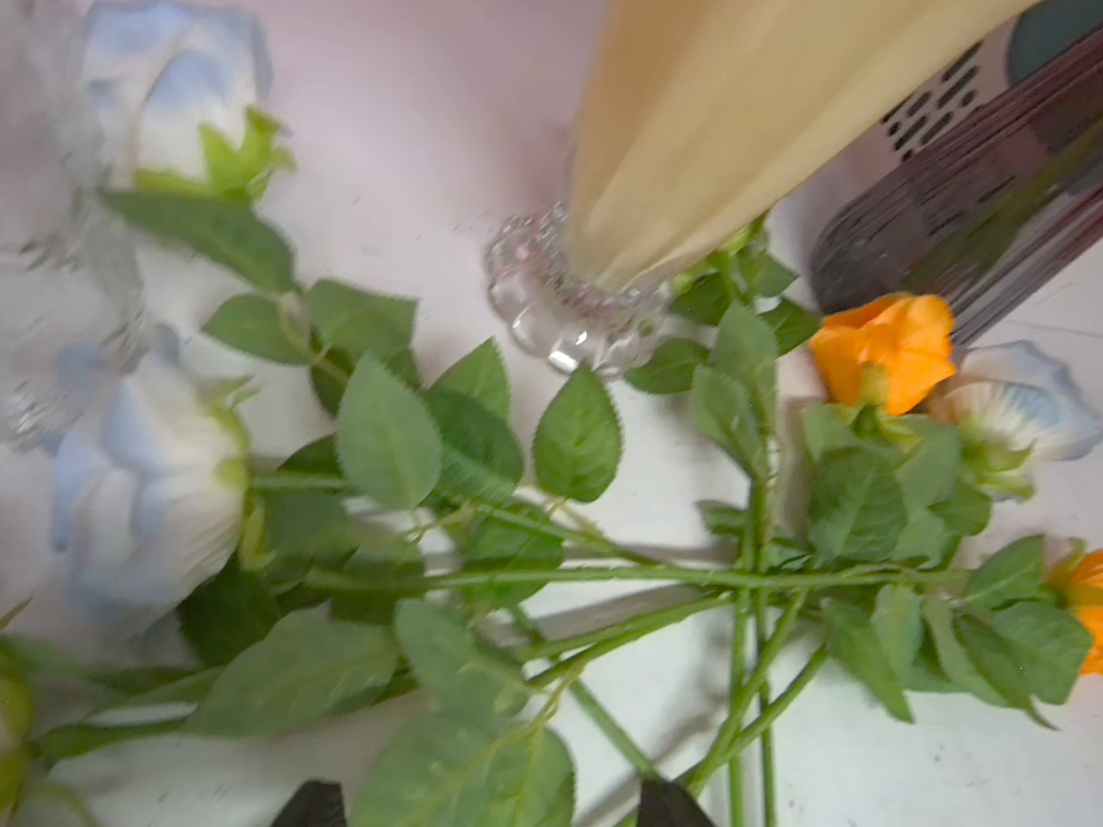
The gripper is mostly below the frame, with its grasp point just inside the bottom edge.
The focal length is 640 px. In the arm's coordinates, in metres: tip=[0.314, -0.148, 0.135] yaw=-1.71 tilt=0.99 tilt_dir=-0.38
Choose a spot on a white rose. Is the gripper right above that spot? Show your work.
White rose: at (151, 461)
Where the gripper would land: (372, 815)
Gap right in the picture ≈ -0.069 m
Gap up in the picture ≈ 0.078 m
Picture right, in the arm's axes = (cos(yaw), sin(yaw)) = (cos(-1.71), sin(-1.71)) = (-0.139, -0.990)
Picture up, in the arm's axes = (-sin(yaw), cos(yaw)) = (0.990, -0.139)
Move = gap right * picture right + gap up * picture up = -0.069 * (-0.139, -0.990) + 0.078 * (0.990, -0.139) = (0.087, 0.057) m
New position = tip + move = (0.314, -0.148) + (0.087, 0.057) = (0.401, -0.091) m
Length of the move = sqrt(0.087^2 + 0.057^2) = 0.104 m
Lined up (within 0.02 m)? 0.104 >= 0.02, so no
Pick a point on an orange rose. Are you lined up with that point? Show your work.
Orange rose: at (879, 346)
Where the gripper would land: (372, 815)
Gap right in the picture ≈ 0.236 m
Gap up in the picture ≈ 0.193 m
Picture right, in the arm's axes = (cos(yaw), sin(yaw)) = (cos(-1.71), sin(-1.71)) = (-0.139, -0.990)
Picture up, in the arm's axes = (-sin(yaw), cos(yaw)) = (0.990, -0.139)
Move = gap right * picture right + gap up * picture up = 0.236 * (-0.139, -0.990) + 0.193 * (0.990, -0.139) = (0.158, -0.260) m
New position = tip + move = (0.314, -0.148) + (0.158, -0.260) = (0.472, -0.408) m
Length of the move = sqrt(0.158^2 + (-0.260)^2) = 0.304 m
Lined up (within 0.02 m)? 0.304 >= 0.02, so no
